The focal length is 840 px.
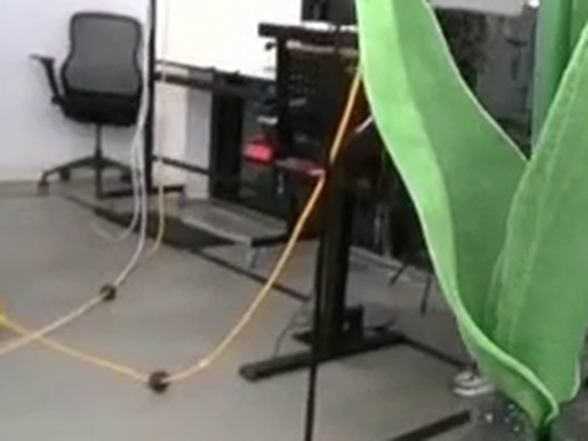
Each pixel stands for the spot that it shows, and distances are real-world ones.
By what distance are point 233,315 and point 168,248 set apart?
99.3 centimetres

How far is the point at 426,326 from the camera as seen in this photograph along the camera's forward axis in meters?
3.362

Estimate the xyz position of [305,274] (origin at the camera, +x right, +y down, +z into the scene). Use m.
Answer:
(0.065, 0.252, 3.893)

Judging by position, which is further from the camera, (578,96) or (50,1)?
(50,1)

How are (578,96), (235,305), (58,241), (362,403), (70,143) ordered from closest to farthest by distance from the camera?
(578,96), (362,403), (235,305), (58,241), (70,143)

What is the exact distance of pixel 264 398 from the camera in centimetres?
271.3

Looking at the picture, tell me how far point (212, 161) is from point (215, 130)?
17.4 centimetres

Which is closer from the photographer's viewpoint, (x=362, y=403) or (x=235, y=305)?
(x=362, y=403)

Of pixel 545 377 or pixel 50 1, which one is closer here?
pixel 545 377

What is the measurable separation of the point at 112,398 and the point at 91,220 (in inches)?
85.27

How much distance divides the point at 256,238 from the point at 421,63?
4.054m

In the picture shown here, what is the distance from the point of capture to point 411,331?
3.298m

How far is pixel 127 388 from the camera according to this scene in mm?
2748

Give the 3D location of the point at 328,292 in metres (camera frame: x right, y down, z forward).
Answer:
(0.126, 0.249, 2.886)

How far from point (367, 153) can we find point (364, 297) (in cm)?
143.3

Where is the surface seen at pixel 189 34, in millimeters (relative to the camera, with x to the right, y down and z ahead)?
(-491, -917, 4455)

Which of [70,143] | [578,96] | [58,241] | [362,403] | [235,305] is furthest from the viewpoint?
[70,143]

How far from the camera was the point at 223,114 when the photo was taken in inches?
184.79

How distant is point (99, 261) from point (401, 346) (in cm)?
152.3

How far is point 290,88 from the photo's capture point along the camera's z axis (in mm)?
2437

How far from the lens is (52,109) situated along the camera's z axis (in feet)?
16.365

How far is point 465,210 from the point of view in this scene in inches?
4.07

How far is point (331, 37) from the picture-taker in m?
2.302
